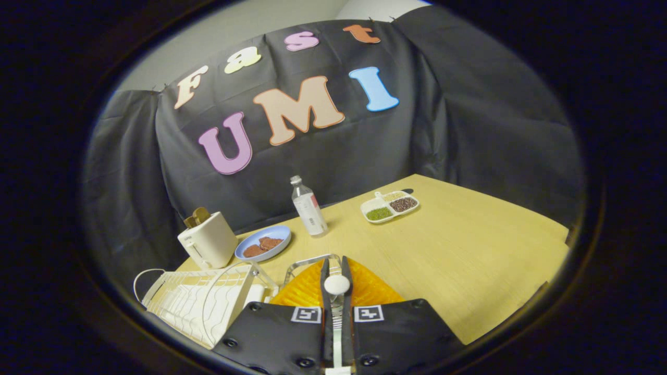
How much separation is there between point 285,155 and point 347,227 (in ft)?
1.572

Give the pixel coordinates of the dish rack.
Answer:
(200, 302)

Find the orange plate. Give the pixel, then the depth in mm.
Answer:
(307,289), 94 mm

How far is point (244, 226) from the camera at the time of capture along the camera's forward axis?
0.811 meters

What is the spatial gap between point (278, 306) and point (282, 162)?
73.0 cm

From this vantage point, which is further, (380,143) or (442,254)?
(380,143)

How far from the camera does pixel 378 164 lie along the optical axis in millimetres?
721

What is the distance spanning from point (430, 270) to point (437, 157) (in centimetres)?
65.2

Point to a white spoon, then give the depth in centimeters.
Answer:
(337, 284), 9.3 centimeters

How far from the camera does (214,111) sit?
59.6 cm

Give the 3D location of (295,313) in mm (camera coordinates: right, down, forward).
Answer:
(-21, 68, 62)

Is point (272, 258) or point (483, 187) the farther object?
point (483, 187)

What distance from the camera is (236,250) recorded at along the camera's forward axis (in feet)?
1.482

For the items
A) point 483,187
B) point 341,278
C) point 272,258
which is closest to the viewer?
point 341,278

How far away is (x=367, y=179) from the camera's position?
29.32 inches

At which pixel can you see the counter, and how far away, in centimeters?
[458,250], 23.1 centimeters

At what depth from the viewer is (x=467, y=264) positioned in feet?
0.638

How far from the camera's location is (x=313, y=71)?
0.600 metres

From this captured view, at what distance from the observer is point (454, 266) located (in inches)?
8.07

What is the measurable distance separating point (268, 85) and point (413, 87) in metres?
0.692

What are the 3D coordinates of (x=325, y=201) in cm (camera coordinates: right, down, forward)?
(-6.0, 4.2, 78.5)
